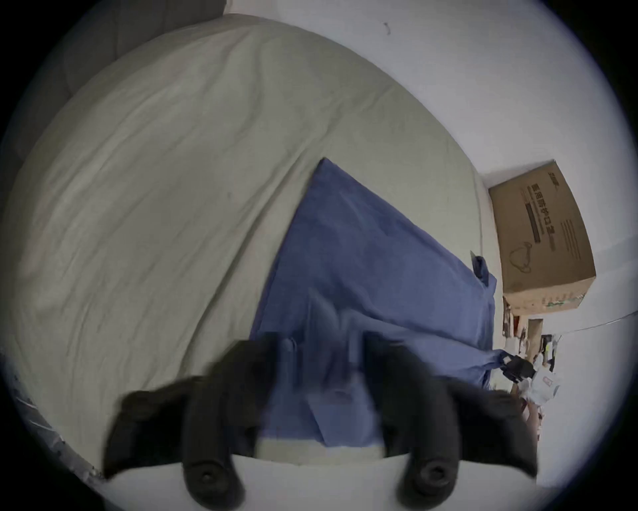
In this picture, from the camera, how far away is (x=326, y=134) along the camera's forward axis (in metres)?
0.220

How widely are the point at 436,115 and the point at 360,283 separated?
840 millimetres

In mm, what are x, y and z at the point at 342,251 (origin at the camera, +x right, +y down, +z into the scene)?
(23, -5, 190)

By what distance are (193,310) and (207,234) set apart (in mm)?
63

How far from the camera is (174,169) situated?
13.1cm

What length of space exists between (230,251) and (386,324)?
0.178 metres

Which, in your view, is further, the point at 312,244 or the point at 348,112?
the point at 348,112

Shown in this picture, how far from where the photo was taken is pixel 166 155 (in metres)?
0.128

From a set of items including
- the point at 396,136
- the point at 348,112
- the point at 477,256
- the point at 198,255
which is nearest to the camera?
the point at 198,255

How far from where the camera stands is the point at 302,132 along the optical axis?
0.666 feet

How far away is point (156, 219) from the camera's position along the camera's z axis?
11.9 centimetres

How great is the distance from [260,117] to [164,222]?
0.161 meters

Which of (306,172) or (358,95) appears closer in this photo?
(306,172)

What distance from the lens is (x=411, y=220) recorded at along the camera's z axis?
261mm

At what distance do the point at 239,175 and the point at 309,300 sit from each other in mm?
134

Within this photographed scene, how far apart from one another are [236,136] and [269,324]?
19.1cm

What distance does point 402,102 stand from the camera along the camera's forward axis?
40.5cm

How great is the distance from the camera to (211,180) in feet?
0.482

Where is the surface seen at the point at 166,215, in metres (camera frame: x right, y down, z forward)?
(-0.129, -0.035, 0.124)

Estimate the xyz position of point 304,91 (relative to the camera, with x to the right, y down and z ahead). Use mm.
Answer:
(-23, -260, 224)

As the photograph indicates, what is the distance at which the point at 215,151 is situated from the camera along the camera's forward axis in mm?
152

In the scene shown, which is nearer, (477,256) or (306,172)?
(306,172)

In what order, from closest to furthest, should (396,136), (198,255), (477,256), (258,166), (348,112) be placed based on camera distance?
(198,255)
(258,166)
(348,112)
(396,136)
(477,256)
